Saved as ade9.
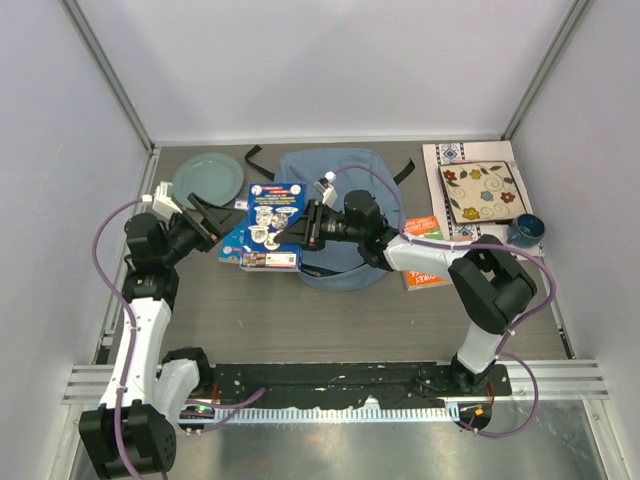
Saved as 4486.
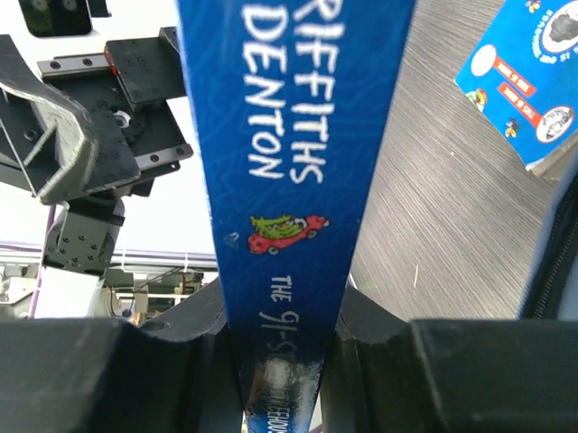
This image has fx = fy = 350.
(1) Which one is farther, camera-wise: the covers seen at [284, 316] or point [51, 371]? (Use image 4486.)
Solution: The covers seen at [284, 316].
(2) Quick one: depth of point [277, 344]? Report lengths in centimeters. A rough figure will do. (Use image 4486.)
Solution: 8 cm.
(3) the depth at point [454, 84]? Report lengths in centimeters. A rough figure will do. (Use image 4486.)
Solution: 33 cm.
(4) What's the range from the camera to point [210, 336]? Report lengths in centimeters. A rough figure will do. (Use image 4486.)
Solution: 6 cm.
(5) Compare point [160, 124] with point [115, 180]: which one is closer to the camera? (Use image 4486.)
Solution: Point [115, 180].
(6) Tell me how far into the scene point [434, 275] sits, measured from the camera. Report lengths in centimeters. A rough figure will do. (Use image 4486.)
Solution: 33 cm.
